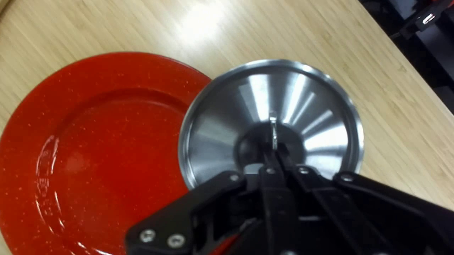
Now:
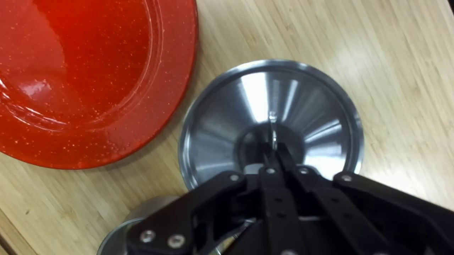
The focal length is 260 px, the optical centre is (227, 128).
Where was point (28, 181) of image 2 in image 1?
out of view
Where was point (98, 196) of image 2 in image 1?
out of view
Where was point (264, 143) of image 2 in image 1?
moved
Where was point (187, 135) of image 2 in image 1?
moved
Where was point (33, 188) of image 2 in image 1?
out of view
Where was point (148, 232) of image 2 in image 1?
on the gripper
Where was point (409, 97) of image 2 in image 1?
[439, 184]
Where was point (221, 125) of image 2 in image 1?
moved
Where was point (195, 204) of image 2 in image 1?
on the gripper
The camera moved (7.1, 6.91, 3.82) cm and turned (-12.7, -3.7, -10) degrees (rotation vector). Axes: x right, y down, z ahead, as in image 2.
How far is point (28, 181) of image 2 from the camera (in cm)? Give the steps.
Same point in image 1: out of view, so can't triangulate
Estimated depth ≈ 28.3 cm
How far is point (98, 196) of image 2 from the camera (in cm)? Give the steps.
Same point in image 1: out of view, so can't triangulate
Estimated depth ≈ 28.1 cm
